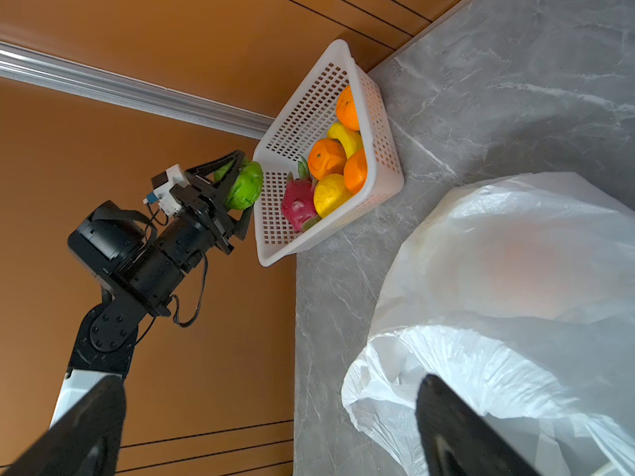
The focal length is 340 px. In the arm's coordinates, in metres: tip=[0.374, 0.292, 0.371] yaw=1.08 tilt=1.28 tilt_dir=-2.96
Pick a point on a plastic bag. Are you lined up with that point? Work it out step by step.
Plastic bag: pixel (585, 322)
Going straight down, the gripper lands at: (630, 365)
Gap right in the picture ≈ -0.018 m
Gap up in the picture ≈ 0.022 m
Picture right, in the arm's axes = (cos(yaw), sin(yaw)) = (cos(1.08), sin(1.08)) = (0.471, 0.882)
Picture up, in the arm's axes = (-sin(yaw), cos(yaw)) = (-0.882, 0.471)
Move = gap right * picture right + gap up * picture up = -0.018 * (0.471, 0.882) + 0.022 * (-0.882, 0.471) = (-0.028, -0.006) m
Target = tip + move = (0.374, 0.292) + (-0.028, -0.006) = (0.346, 0.286) m
Length of the move = sqrt((-0.028)^2 + (-0.006)^2) = 0.029 m
Lined up (within 0.02 m)? 0.029 >= 0.02, so no
